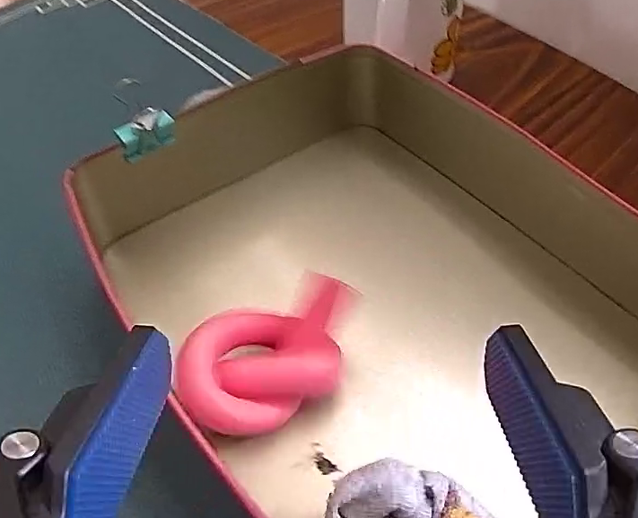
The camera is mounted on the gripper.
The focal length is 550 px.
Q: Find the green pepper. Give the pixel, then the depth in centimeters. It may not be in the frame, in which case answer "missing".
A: missing
Q: Give a pixel on a teal binder clip, and its distance along the optical axis in centimeters. It may not be in the frame, in which case answer "missing".
A: [144, 131], 22.9 centimetres
Q: Is point [435, 152] less than 13 centimetres away from where the picture was taken?
A: No
